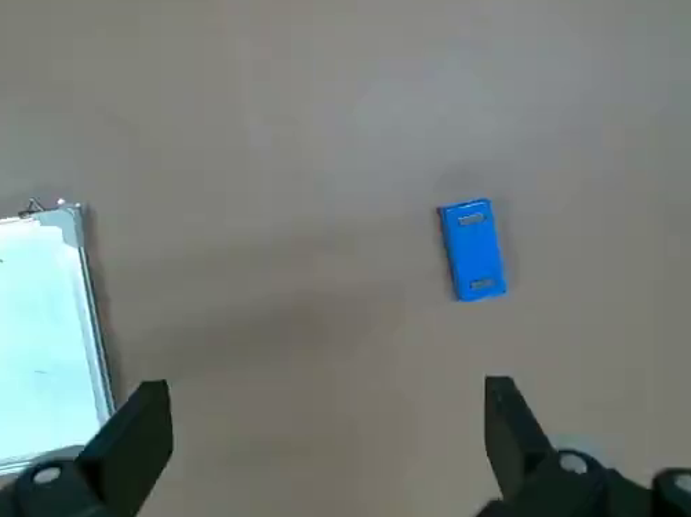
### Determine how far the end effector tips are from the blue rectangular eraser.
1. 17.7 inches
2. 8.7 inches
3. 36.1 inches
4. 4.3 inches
1

